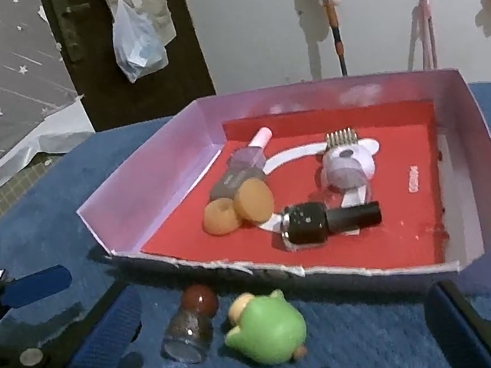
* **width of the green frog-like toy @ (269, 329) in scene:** 4.1 centimetres
